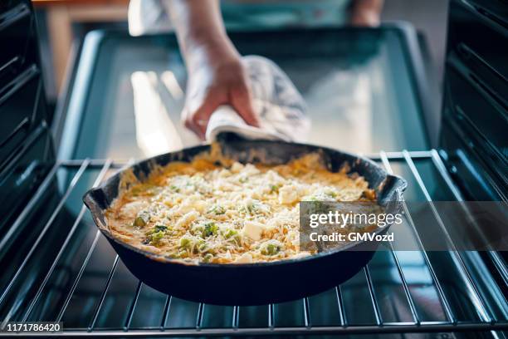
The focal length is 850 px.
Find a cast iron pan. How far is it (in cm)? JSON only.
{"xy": [247, 274], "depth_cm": 71.7}
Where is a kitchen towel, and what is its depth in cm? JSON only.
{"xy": [266, 107], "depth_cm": 106.8}
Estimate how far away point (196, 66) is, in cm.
106.6
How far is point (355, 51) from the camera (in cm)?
119.2
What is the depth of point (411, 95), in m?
1.124
